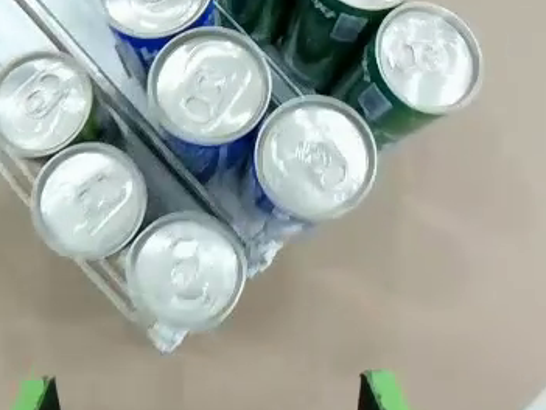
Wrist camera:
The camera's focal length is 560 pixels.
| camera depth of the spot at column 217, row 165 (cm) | 29.0 |
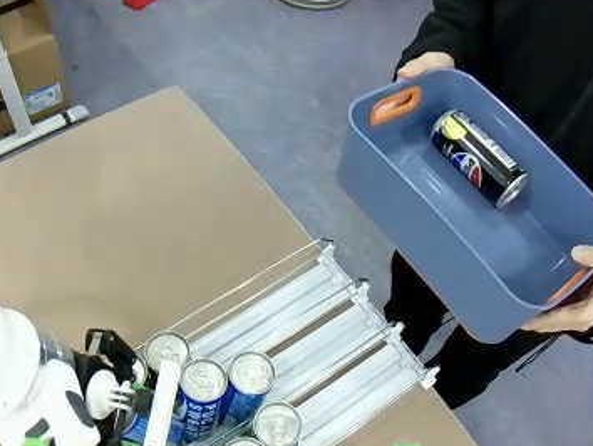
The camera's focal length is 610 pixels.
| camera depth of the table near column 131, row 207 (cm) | 90.1 |
